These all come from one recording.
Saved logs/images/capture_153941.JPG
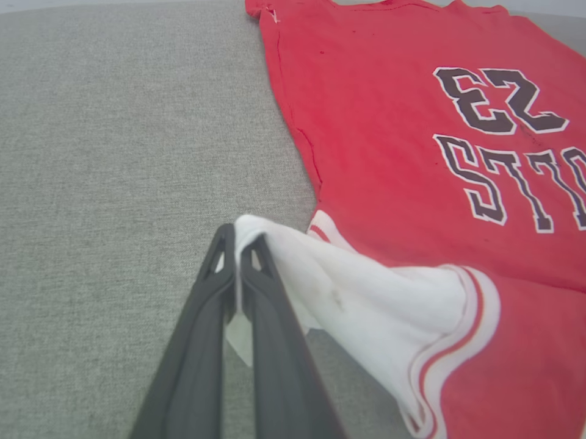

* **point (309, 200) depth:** 7.1 in.
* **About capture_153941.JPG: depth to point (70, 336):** 5.0 in.
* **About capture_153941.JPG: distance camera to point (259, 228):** 3.6 in.
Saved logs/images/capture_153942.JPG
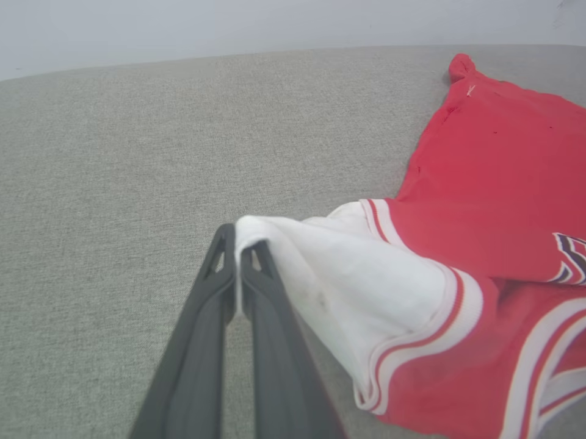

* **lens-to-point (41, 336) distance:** 6.0 in.
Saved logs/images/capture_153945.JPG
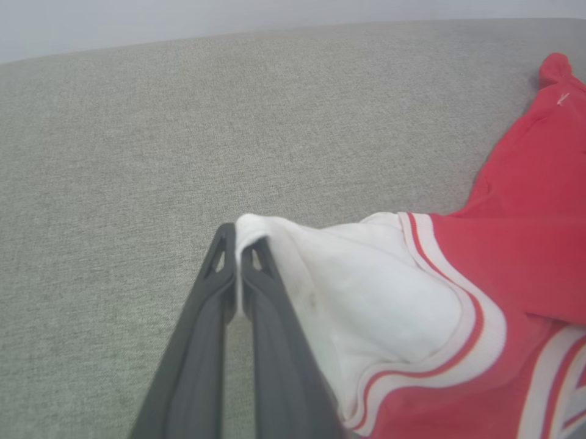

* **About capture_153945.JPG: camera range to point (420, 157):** 9.1 in.
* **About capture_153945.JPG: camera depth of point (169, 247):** 6.7 in.
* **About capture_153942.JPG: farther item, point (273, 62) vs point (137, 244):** Point (273, 62).
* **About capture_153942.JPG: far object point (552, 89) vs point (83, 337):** Point (552, 89).
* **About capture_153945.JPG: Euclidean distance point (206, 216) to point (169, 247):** 1.2 in.
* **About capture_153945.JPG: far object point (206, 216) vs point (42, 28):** Point (42, 28).
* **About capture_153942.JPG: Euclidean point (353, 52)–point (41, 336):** 17.7 in.
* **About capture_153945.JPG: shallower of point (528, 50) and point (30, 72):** Point (30, 72).
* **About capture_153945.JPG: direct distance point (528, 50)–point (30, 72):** 22.3 in.
